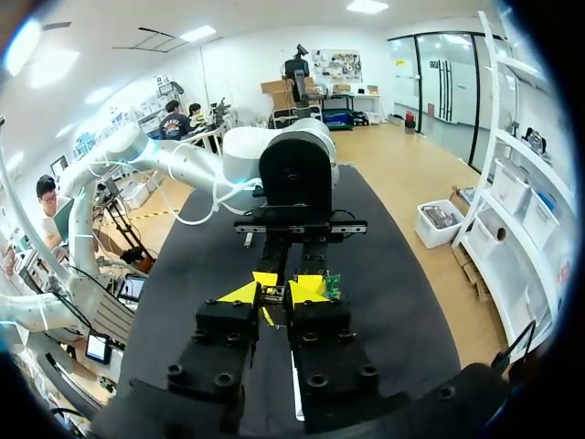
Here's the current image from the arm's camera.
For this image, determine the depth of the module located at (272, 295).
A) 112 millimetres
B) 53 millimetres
A)
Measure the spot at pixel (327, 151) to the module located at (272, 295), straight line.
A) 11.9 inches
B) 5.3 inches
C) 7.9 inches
B)
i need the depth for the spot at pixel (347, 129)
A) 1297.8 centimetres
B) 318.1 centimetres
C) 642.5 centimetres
B)
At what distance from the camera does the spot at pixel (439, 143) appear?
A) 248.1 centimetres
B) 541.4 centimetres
A)
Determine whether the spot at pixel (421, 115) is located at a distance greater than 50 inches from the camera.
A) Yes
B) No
A)
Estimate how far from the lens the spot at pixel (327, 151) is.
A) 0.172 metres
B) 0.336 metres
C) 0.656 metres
A)
